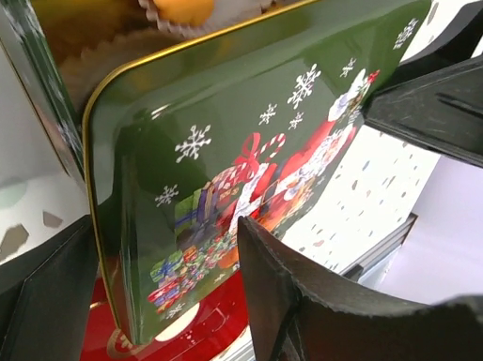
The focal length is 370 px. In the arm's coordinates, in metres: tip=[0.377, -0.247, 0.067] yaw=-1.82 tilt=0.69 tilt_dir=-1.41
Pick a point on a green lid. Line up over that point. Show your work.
Green lid: pixel (257, 148)
Where the gripper would land: (168, 221)
Error right in the image ~ 0.027 m
Error up in the image ~ 0.034 m
Image right, in the arm's axes = (cos(yaw), sin(yaw)) = (cos(-1.82), sin(-1.82)) = (-0.247, -0.969)
Image up, in the arm's axes = (-sin(yaw), cos(yaw)) = (0.969, -0.247)
Move = error right * image right + error up * image up = 0.027 * (-0.247, -0.969) + 0.034 * (0.969, -0.247) = (0.026, -0.035) m
Target = tip + move = (0.377, -0.247) + (0.026, -0.035) = (0.403, -0.282) m
Distance to move = sqrt(0.026**2 + (-0.035)**2) = 0.044 m
Lined up already (within 0.02 m)? 0.044 >= 0.02, so no
